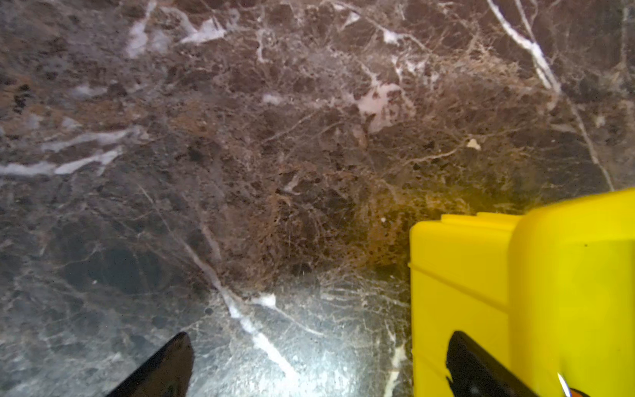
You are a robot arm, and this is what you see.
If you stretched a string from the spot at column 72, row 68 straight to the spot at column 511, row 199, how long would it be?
236 mm
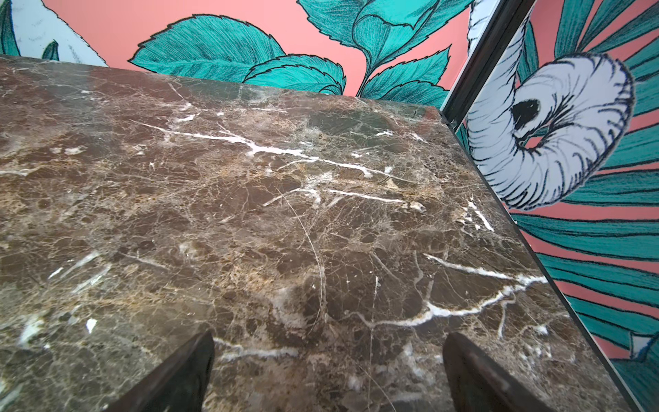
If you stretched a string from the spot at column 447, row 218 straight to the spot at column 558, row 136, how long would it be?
177 mm
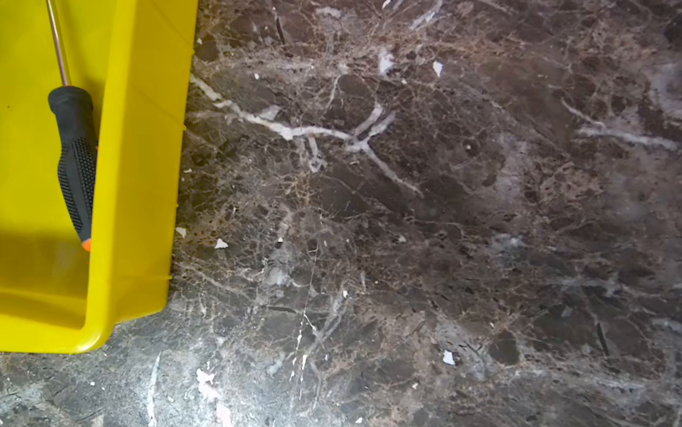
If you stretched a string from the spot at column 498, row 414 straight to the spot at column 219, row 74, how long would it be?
252 mm
